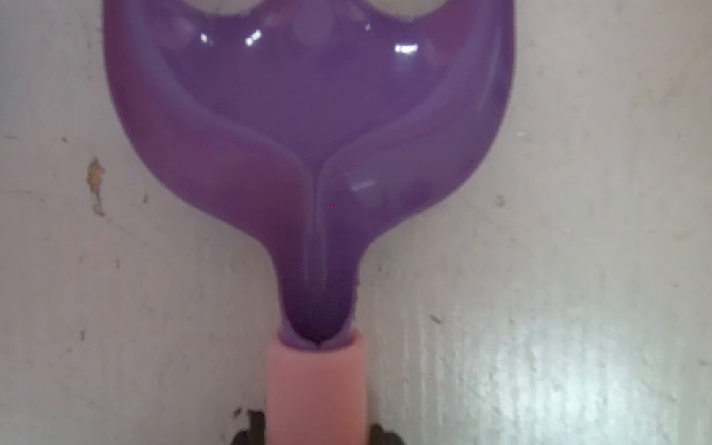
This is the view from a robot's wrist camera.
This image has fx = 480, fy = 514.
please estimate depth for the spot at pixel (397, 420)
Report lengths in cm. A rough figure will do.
About 10cm from the camera.

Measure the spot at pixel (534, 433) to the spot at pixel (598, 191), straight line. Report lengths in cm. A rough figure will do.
It comes to 5cm.

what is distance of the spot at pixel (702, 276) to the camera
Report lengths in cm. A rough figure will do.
Approximately 10cm.

